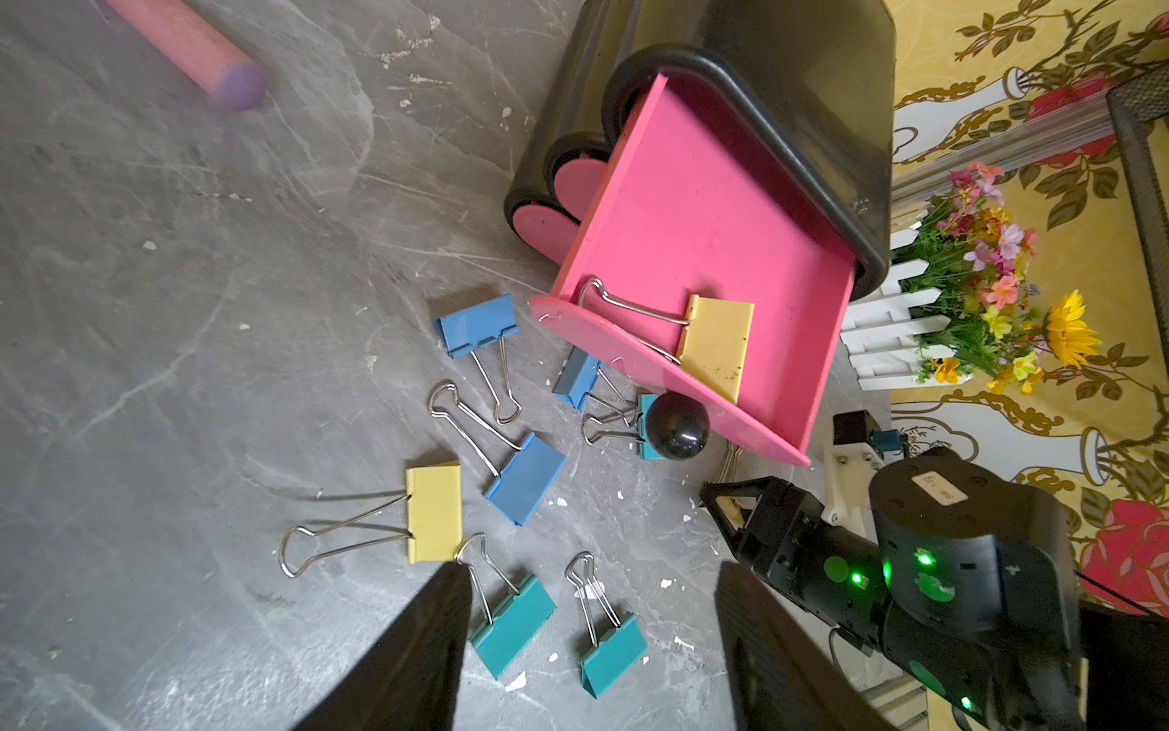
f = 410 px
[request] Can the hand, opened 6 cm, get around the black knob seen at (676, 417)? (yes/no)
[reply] yes
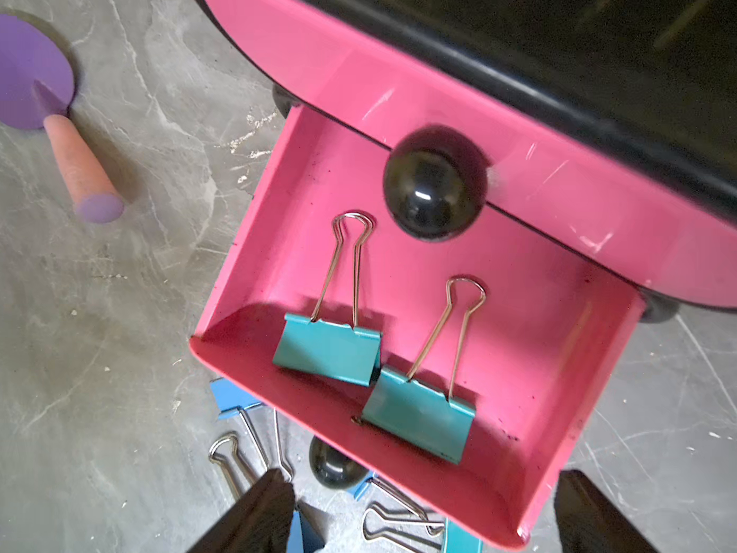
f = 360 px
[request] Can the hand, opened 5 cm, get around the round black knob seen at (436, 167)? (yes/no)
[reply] yes
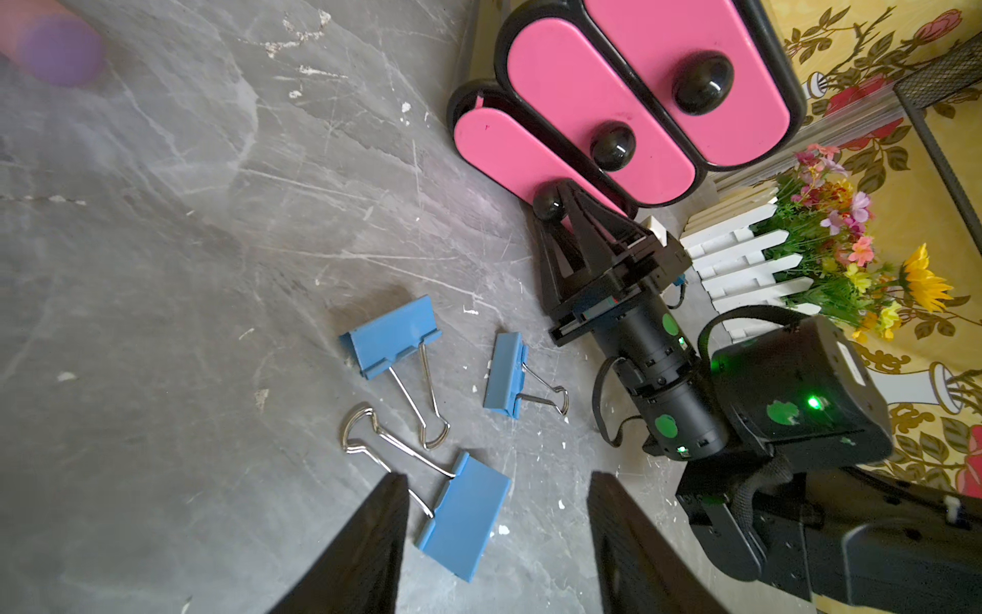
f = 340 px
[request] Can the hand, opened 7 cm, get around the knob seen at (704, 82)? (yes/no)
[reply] yes
